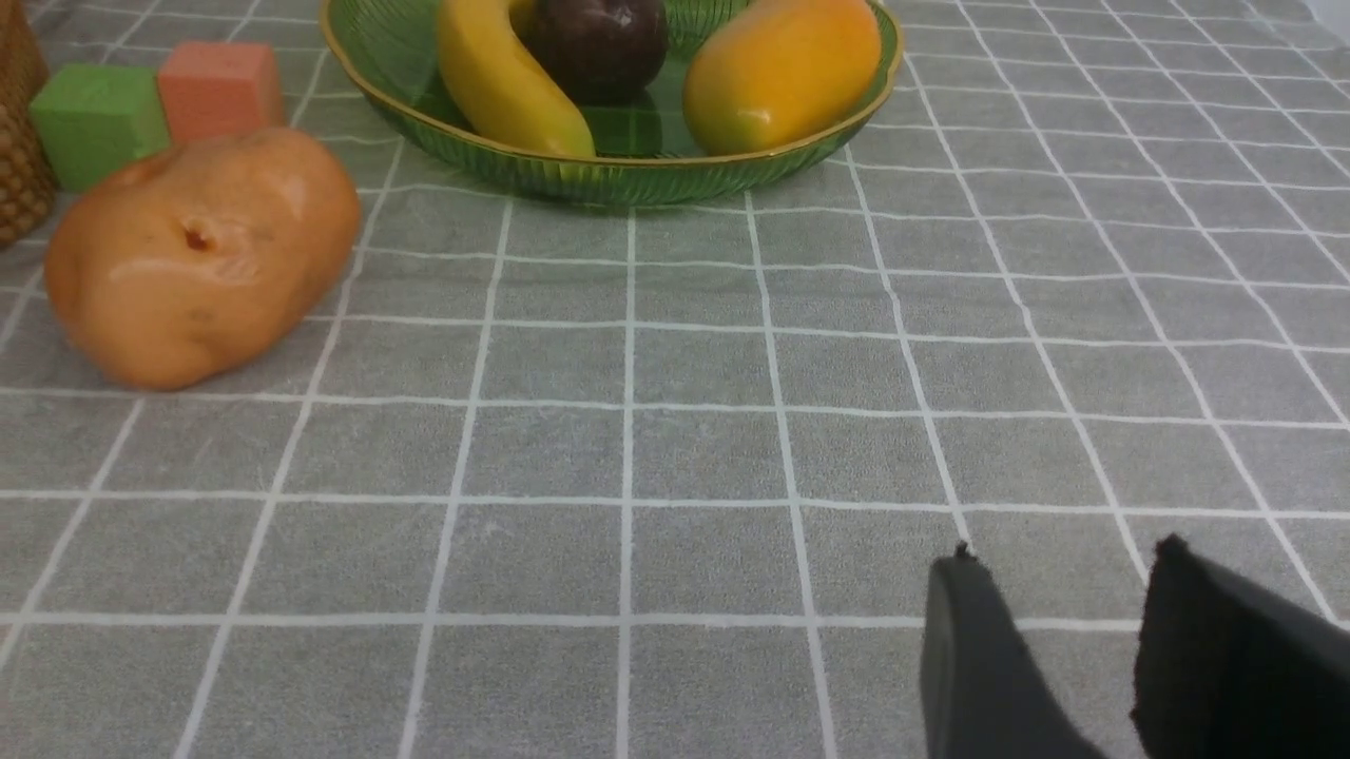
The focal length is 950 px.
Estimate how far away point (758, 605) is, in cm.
25.4
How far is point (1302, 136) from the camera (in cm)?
47.3
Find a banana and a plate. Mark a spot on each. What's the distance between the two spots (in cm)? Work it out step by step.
Banana: at (522, 114), depth ≈ 37.5 cm
Plate: at (649, 170), depth ≈ 35.4 cm
Difference in the image plane ≈ 5.7 cm
Depth difference = 37.5 − 35.4 = 2.1 cm
Distance = √(difference in the image plane² + depth difference²) = √(5.7² + 2.1²) = 6.1 cm
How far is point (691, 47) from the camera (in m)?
0.488
